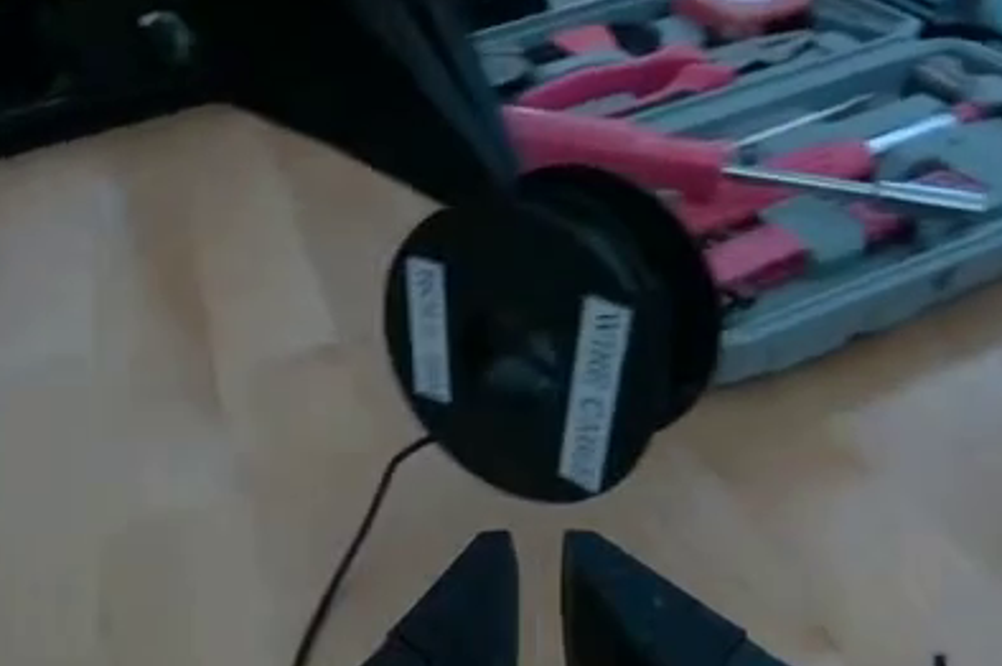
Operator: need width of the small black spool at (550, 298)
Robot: I'd estimate 6.8 cm.
